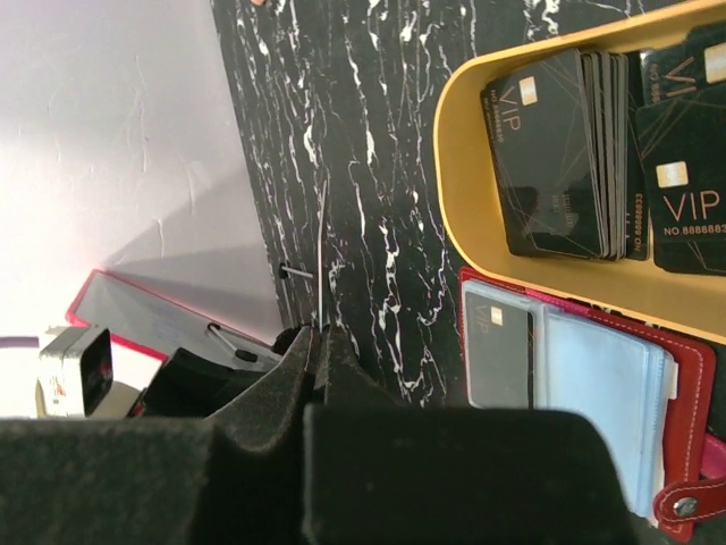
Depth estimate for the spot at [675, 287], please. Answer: 7.6 in
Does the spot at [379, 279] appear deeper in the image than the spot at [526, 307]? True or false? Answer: True
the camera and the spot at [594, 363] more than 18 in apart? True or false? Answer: False
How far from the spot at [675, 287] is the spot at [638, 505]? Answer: 4.8 in
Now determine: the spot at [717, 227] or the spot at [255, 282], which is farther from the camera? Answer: The spot at [255, 282]
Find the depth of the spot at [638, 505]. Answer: 9.6 in
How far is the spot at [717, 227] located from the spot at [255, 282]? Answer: 27.9 in
